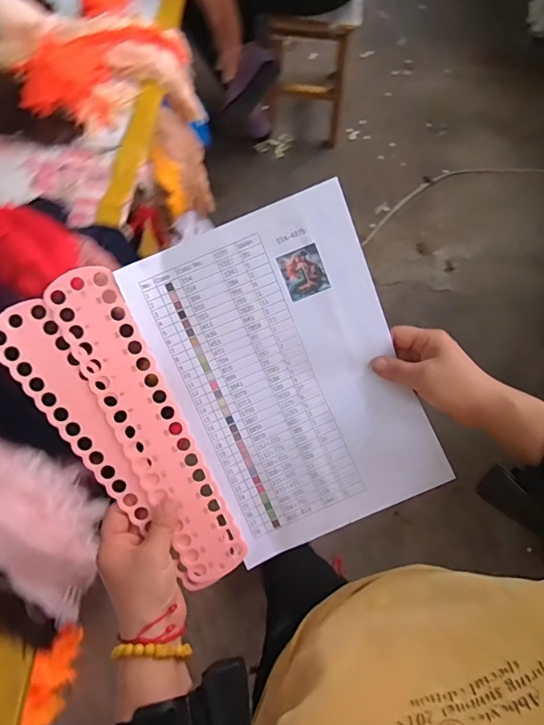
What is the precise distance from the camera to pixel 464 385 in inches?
15.61

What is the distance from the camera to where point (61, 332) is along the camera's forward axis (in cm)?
38.9

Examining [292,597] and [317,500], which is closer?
[317,500]

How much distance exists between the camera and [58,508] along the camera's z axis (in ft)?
1.973

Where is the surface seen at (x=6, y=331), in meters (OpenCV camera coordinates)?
(-0.215, -0.025, 0.383)

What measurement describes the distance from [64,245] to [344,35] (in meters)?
1.252

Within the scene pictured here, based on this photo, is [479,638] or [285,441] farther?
[285,441]

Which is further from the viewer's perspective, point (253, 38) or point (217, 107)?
point (217, 107)

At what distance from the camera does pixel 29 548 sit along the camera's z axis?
1.888ft

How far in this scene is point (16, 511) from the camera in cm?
57.4

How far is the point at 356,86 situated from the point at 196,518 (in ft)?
6.568

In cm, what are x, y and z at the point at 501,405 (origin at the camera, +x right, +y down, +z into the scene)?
(18.7, 3.5, 38.3)

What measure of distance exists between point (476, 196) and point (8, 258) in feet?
4.964

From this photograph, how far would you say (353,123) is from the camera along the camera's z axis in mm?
1883

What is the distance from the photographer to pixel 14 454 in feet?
1.973

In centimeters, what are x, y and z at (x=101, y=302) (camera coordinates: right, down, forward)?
(-14.2, -5.0, 39.4)

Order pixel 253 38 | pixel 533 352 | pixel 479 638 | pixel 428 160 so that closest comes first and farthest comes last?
pixel 479 638 → pixel 253 38 → pixel 533 352 → pixel 428 160

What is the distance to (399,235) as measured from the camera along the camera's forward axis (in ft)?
5.486

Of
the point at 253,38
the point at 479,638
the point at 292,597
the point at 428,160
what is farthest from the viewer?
the point at 428,160

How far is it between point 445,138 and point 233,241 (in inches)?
68.27

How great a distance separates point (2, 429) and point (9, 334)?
1.021ft

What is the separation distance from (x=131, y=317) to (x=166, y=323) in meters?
0.031

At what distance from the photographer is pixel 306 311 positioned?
1.403 feet
